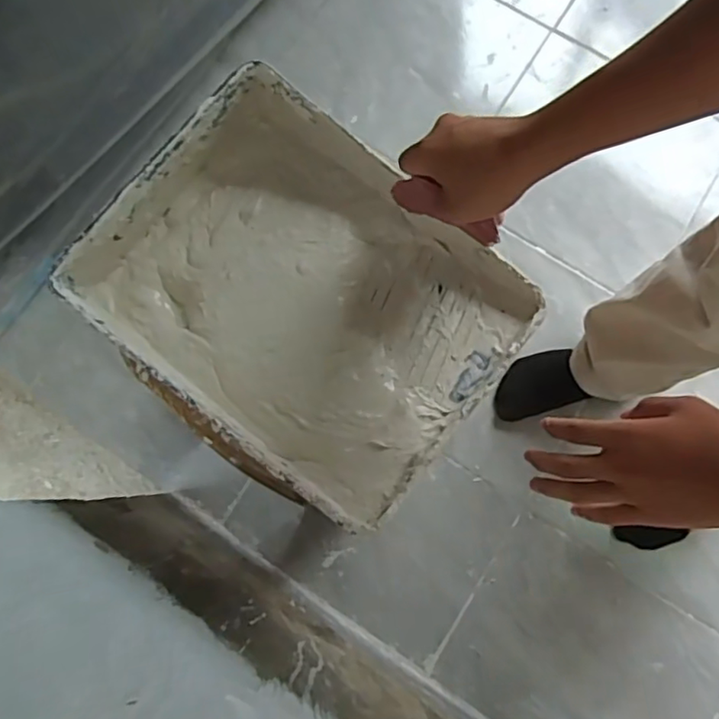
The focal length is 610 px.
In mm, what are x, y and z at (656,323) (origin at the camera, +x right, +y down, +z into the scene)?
(371, -45, 758)

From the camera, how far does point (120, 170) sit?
40.17 inches

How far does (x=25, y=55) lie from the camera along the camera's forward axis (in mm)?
661

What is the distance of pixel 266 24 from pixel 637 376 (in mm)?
878

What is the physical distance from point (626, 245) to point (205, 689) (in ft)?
3.12

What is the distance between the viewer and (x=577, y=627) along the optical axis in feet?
3.03

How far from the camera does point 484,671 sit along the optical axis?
0.92 m

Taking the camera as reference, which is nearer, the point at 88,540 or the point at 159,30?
the point at 88,540

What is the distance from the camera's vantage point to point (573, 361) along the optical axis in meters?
0.96

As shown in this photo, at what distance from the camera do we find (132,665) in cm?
41.4

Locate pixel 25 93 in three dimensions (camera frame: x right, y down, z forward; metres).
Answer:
(-0.384, -0.306, 0.699)

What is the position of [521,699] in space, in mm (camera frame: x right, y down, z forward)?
(243, 510, 911)

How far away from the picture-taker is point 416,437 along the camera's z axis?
0.54 metres

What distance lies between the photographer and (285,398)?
1.745 ft

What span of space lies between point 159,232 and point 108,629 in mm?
351

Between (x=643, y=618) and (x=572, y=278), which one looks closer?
(x=643, y=618)

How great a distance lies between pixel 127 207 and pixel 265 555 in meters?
0.61

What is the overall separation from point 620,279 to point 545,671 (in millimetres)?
646

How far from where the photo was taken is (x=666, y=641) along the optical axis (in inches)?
36.25

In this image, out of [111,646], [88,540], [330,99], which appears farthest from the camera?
[330,99]

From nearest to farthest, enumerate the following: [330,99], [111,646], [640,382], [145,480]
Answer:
[111,646], [640,382], [145,480], [330,99]

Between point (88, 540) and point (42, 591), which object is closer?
point (42, 591)

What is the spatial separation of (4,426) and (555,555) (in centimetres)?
92.0
